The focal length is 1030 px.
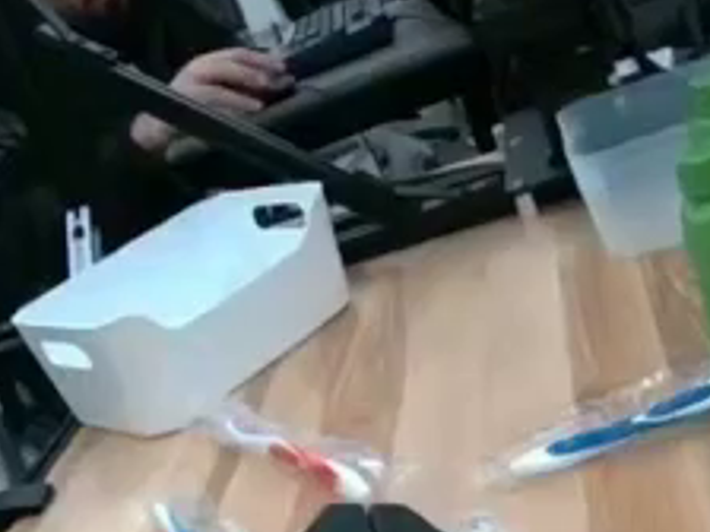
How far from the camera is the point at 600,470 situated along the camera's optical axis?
419 millimetres

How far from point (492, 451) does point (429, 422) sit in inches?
2.06

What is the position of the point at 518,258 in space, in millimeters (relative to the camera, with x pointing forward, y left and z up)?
(665, -102, 3)

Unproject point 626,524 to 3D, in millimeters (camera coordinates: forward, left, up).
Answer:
(381, -100, -96)

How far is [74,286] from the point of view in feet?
2.240

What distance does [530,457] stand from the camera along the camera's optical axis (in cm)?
44.0

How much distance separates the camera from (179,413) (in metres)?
0.601

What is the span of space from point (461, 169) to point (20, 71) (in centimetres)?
33.2

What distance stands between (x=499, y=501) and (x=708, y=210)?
0.140 meters

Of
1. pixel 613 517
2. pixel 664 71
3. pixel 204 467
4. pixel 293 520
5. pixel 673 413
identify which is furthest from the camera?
pixel 664 71

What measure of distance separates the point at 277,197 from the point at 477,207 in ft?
0.474

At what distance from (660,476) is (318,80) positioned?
2.766ft

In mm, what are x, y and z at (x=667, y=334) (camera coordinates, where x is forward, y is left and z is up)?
(503, -148, -34)

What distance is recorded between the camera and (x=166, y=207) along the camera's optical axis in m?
0.809

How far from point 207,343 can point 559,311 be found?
204 mm

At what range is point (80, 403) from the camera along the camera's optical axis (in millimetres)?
646

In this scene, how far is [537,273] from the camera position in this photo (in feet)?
2.072

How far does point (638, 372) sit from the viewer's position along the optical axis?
0.481 meters

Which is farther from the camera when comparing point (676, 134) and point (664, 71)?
point (664, 71)

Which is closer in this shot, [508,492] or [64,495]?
[508,492]

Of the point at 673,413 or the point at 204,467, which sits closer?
the point at 673,413

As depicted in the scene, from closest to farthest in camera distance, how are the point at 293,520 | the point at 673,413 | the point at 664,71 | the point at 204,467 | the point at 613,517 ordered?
the point at 613,517 → the point at 673,413 → the point at 293,520 → the point at 204,467 → the point at 664,71

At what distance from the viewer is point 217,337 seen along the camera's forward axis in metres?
0.613
